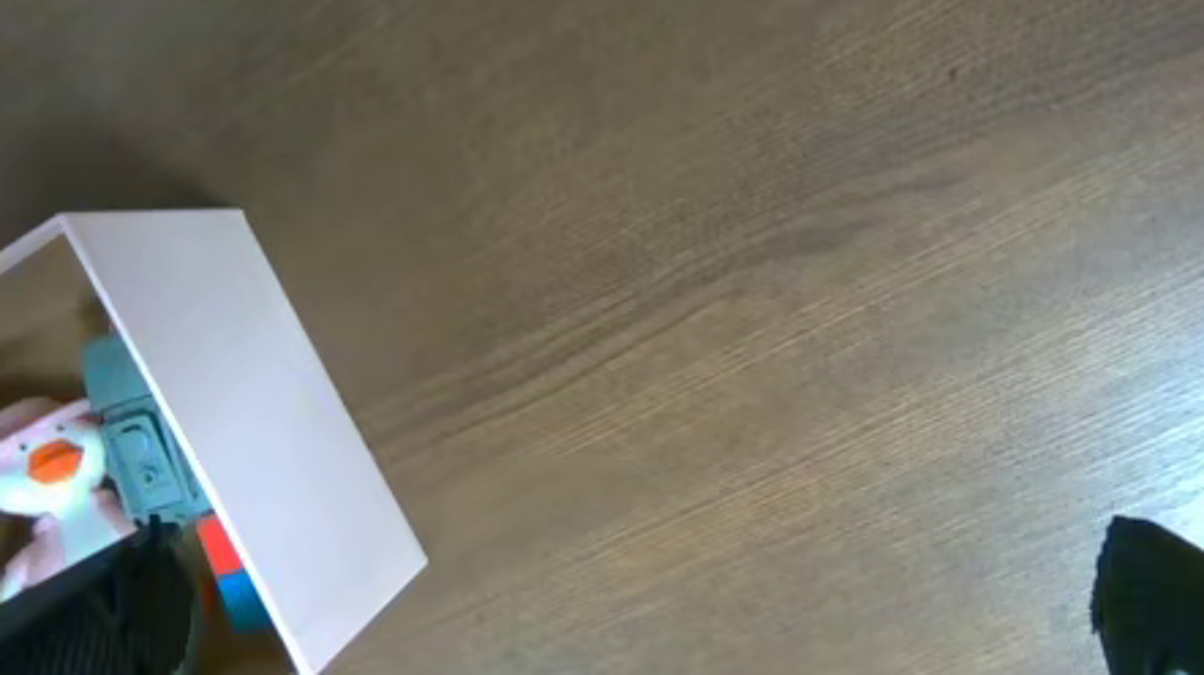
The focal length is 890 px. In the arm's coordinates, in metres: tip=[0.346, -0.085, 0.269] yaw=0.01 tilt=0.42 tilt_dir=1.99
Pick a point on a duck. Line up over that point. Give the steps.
Duck: at (36, 469)
Where the gripper would land: (745, 308)
Offset right in the picture ≈ -0.304 m
Offset up in the picture ≈ -0.074 m
Picture right, in the arm's axes = (cos(yaw), sin(yaw)) = (cos(0.01), sin(0.01)) = (1.000, 0.010)
Picture up, in the arm's axes = (-sin(yaw), cos(yaw)) = (-0.010, 1.000)
Move = offset right × picture right + offset up × picture up = -0.304 × (1.000, 0.010) + (-0.074) × (-0.010, 1.000) = (-0.303, -0.077) m
Goal = tip + move = (0.346, -0.085) + (-0.303, -0.077) = (0.043, -0.162) m
Length of the move = √((-0.303)² + (-0.077)²) = 0.313 m
Lined up before moving (within 0.02 m)? 0.313 ≥ 0.02, so no
